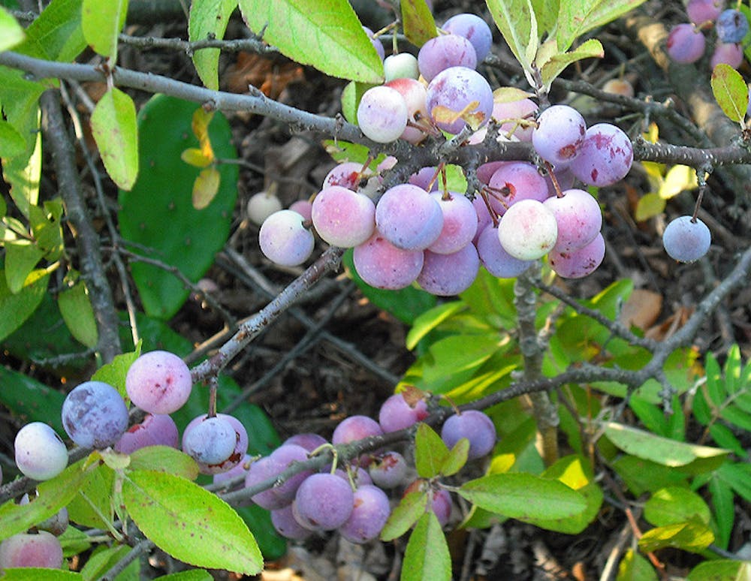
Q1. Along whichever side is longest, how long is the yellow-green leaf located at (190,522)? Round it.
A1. I'd guess 5cm.

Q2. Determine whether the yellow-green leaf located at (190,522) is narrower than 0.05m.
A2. yes

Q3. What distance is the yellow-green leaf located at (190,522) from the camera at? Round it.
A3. It's 35cm away.

